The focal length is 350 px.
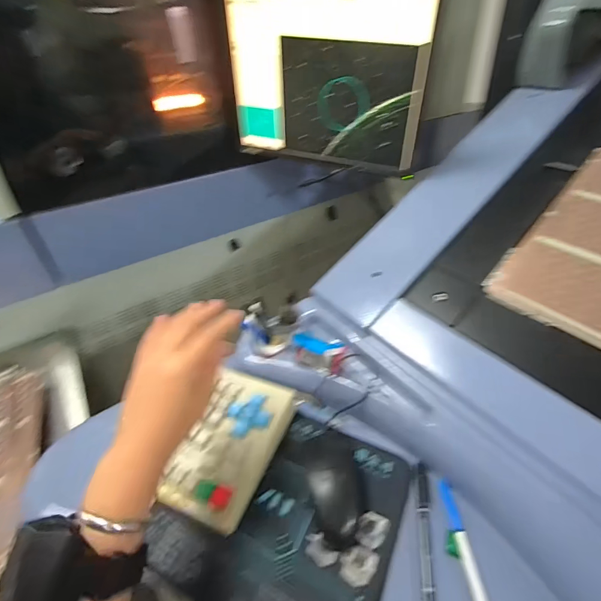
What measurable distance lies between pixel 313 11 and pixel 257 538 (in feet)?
2.345

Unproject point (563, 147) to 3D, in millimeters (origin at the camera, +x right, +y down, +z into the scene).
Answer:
(454, -263, 537)

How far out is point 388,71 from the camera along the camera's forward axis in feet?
1.706

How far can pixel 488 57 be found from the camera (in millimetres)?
909

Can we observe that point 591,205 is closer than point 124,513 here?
No

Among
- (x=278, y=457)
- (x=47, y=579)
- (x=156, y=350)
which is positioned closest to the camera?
(x=47, y=579)

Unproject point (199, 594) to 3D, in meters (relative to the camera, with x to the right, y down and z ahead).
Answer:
(-0.094, 0.281, 0.393)

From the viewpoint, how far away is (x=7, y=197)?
0.615 meters

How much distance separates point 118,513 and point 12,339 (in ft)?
2.285

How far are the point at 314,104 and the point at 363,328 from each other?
42.1cm

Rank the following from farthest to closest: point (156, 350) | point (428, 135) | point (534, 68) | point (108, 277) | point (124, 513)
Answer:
point (428, 135) → point (108, 277) → point (534, 68) → point (156, 350) → point (124, 513)

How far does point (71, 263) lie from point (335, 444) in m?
0.621

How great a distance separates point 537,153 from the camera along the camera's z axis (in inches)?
21.30

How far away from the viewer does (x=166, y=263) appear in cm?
99.2

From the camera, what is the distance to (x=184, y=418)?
0.346 metres

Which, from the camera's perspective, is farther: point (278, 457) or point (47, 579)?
point (278, 457)

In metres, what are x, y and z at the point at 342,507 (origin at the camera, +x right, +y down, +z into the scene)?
(0.049, 0.216, 0.403)

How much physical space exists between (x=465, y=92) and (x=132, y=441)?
126.4cm

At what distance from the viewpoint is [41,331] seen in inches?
33.44

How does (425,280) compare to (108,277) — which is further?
(108,277)

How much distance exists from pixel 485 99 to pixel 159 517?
4.073 ft

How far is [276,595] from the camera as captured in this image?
0.370 m

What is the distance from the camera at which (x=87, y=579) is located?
28.8 centimetres
